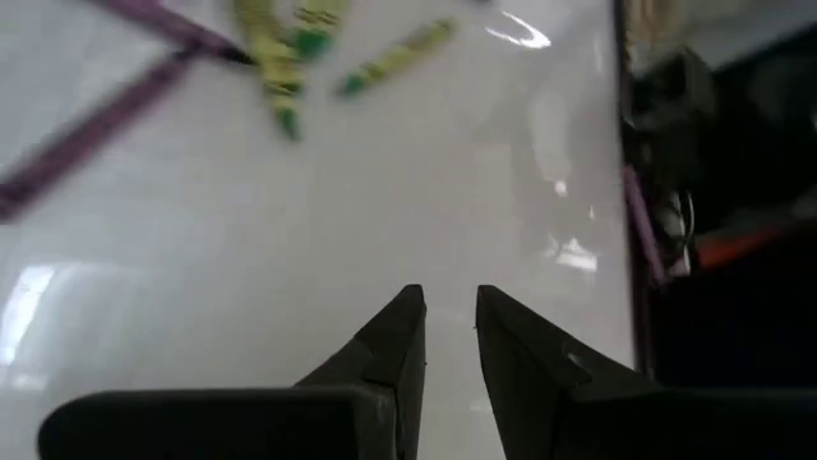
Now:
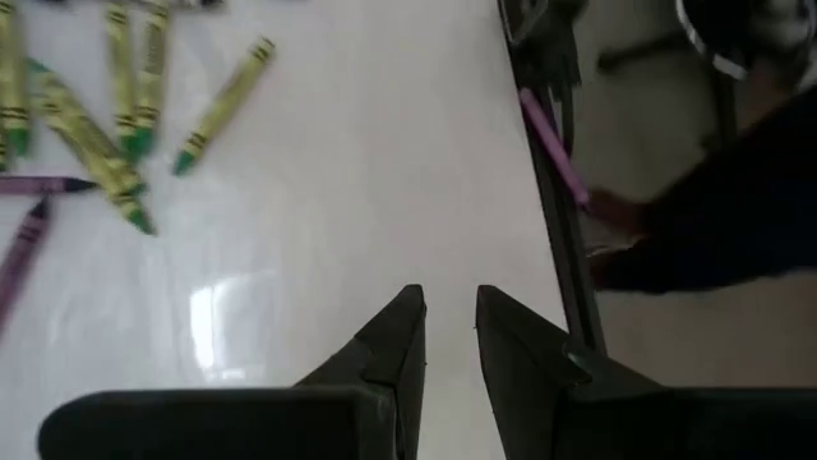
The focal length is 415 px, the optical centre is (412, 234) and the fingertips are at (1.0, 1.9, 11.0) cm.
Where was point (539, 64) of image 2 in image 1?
[655, 151]
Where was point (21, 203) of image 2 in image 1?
[162, 41]
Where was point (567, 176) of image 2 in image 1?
[650, 254]
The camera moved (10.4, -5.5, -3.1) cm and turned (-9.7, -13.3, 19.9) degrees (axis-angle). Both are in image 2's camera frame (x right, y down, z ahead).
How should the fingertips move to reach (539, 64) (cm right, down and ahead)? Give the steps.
Same point in image 1: (655, 151)
Lens distortion: small
With the camera's turn undone = (655, 151) rotated by (9.7, 13.3, -19.9) degrees = (760, -69)
Shift in x = 760 - 539 = 221 px
Pixels from centre = 760 - 412 = 348 px
Depth = (focal length × move right - pixels from centre × move ahead) / shift = (415 × 10.4 - 348 × (-3.1)) / 221 = (4316 - (-1078.8)) / 221 = 5394.8 / 221 = 24.4 cm
Right of the camera = (x - centre x) × depth / focal length = (539 - 412) × 24.4 / 415 = 7.5 cm
Down from the camera = (y - centre y) × depth / focal length = (64 - 234) × 24.4 / 415 = -10.0 cm
From the fingertips = (right, down, depth) - fingertips = (7.5, -10.0, 24.4) - (1.0, 1.9, 11.0) = (6.5, -11.9, 13.4) cm
Would closing now pinch that exact spot? no
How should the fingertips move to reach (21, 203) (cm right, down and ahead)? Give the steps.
Same point in image 1: (162, 41)
Lens distortion: small
With the camera's turn undone = (162, 41) rotated by (9.7, 13.3, -19.9) degrees = (207, 59)
Shift in x = 207 - 21 = 186 px
Pixels from centre = 207 - 412 = -205 px
Depth = (focal length × move right - pixels from centre × move ahead) / shift = (415 × 10.4 - (-205) × (-3.1)) / 186 = (4316 - 635.5) / 186 = 3680.5 / 186 = 19.8 cm
Right of the camera ≈ -19.0 cm
Down from the camera ≈ -1.5 cm
From the fingertips = (right, down, depth) - fingertips = (-19.0, -1.5, 19.8) - (1.0, 1.9, 11.0) = (-20.0, -3.4, 8.8) cm
Would closing now pinch that exact spot? no
